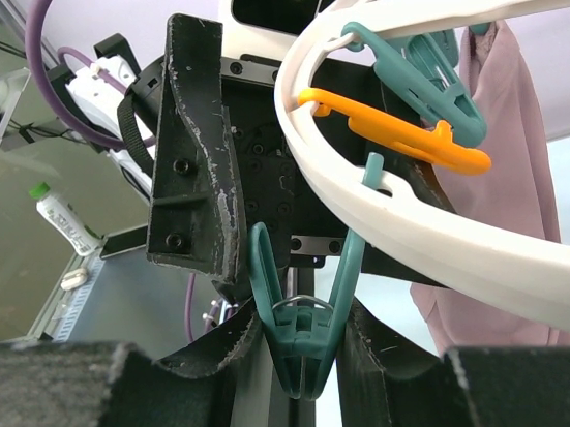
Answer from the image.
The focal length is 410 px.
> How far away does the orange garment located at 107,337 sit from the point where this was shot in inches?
orange garment not visible
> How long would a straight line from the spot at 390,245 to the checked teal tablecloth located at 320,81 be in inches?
not in the image
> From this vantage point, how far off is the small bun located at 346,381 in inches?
can't see any small bun
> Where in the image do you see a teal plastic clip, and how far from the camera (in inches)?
300,332, 4.8 inches
